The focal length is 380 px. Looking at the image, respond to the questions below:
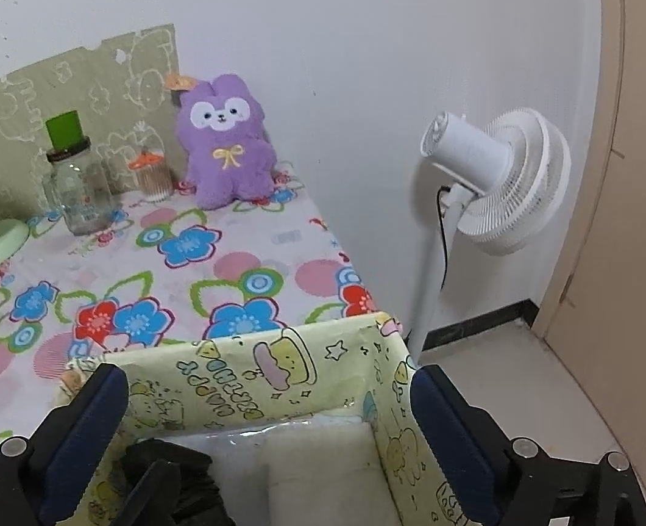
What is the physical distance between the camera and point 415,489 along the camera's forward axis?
0.164 m

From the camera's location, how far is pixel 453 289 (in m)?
1.093

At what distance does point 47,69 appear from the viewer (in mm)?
442

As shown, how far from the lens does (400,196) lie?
81.5 cm

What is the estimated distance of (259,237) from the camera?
0.466 m

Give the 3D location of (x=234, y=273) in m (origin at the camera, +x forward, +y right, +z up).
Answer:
(0.409, -0.098, -0.011)

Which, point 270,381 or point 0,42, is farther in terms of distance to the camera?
point 0,42

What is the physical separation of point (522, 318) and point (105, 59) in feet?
4.966

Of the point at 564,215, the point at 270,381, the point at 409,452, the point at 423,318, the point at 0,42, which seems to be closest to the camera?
the point at 409,452

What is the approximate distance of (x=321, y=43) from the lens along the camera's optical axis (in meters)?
0.582

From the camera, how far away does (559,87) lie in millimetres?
772

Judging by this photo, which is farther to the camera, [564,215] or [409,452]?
[564,215]

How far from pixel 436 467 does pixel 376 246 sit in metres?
0.741

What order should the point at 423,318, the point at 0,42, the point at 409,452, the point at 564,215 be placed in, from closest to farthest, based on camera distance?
the point at 409,452, the point at 0,42, the point at 423,318, the point at 564,215

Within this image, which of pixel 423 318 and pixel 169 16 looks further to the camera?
pixel 423 318

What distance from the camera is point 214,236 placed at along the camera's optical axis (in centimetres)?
47.2

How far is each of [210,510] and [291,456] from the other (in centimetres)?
5.8

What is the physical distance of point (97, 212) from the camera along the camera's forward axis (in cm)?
48.4

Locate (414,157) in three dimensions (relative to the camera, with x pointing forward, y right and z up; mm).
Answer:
(770, 200, 224)

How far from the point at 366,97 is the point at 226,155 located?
31.7cm

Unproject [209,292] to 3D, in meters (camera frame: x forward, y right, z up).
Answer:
(0.381, -0.118, -0.031)

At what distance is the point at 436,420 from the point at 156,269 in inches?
15.60

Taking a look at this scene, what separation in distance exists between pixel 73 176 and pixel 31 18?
0.314m
